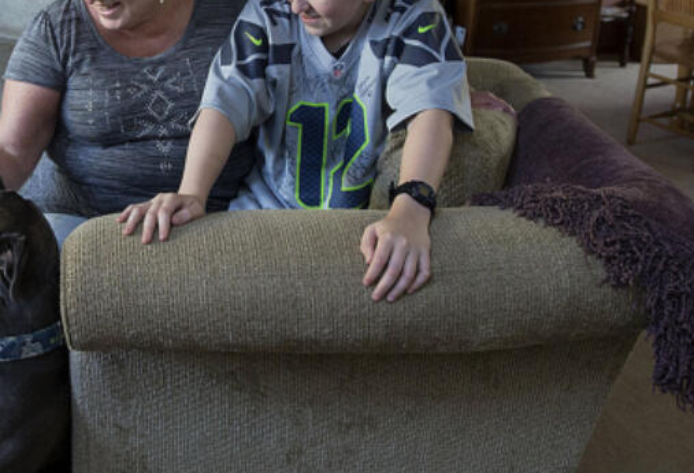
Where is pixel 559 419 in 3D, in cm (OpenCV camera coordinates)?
(30, 26, 153)

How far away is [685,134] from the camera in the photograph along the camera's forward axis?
13.1ft

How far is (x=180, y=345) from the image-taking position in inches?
49.2

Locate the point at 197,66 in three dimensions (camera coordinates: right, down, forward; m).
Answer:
(-0.26, -0.30, 1.67)

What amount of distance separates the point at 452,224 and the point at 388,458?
40 centimetres

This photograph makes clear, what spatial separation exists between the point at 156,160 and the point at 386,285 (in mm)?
639

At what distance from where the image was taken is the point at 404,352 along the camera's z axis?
1347 millimetres

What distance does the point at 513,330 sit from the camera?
51.1 inches

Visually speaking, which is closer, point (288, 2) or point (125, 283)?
point (125, 283)

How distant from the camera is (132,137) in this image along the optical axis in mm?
1696

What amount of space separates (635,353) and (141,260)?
5.16 ft

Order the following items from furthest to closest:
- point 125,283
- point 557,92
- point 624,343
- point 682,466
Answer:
point 557,92, point 682,466, point 624,343, point 125,283

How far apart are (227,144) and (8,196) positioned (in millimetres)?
359

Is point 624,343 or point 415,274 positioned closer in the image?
point 415,274

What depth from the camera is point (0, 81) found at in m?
2.74

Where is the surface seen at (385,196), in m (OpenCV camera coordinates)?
(0.05, -0.06, 1.51)

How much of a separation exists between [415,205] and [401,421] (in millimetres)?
353

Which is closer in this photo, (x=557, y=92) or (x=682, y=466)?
(x=682, y=466)

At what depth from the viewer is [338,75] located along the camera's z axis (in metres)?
1.54

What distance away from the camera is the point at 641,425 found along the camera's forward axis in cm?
216

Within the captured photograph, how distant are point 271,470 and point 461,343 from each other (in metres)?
0.39

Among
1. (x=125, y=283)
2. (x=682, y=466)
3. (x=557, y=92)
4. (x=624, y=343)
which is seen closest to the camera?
(x=125, y=283)

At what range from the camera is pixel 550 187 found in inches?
55.3
